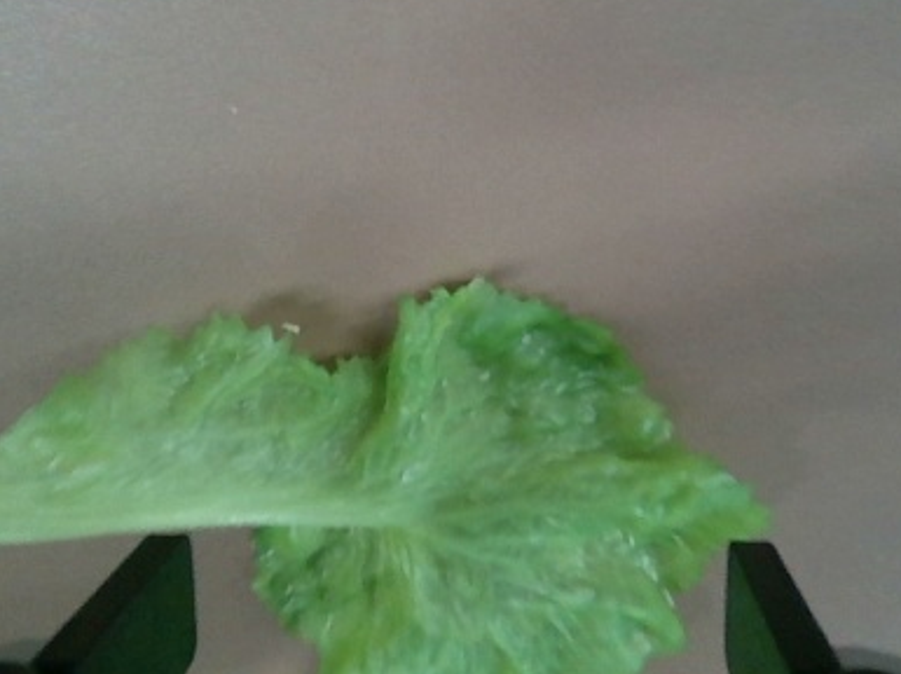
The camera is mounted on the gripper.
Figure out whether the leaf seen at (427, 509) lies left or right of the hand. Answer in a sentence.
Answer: To bring the tool in line with the leaf seen at (427, 509), nudge it left.
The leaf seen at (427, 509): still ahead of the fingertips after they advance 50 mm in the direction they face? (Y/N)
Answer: N.
